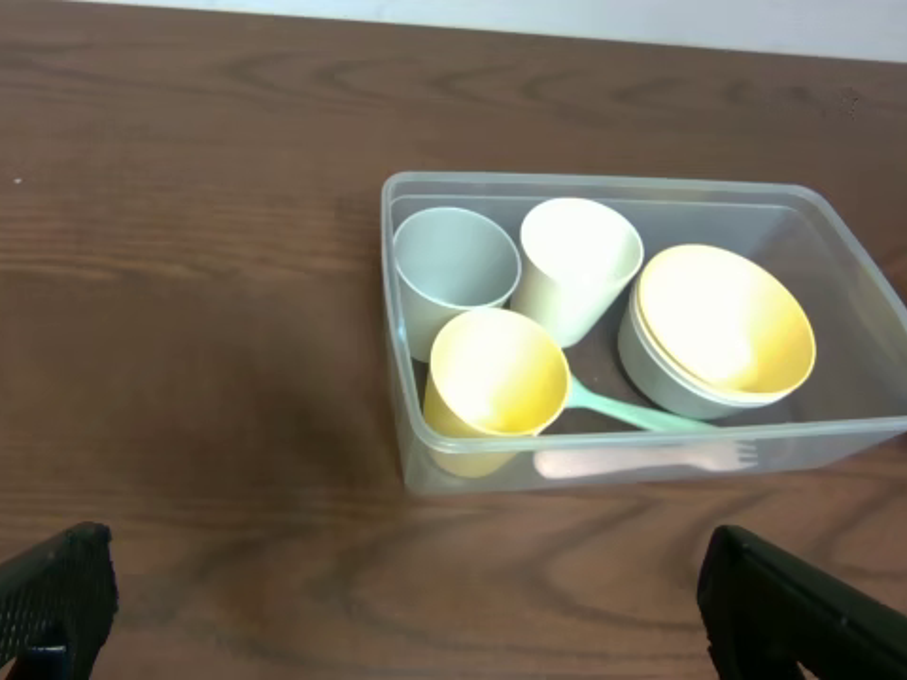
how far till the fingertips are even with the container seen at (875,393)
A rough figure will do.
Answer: Approx. 25 centimetres
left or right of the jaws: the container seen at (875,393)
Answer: Right
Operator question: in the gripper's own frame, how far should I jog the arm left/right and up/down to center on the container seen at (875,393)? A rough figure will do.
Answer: 29 centimetres right, 12 centimetres down
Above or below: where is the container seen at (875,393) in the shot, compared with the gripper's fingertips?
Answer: Above
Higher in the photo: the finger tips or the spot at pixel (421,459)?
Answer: The spot at pixel (421,459)
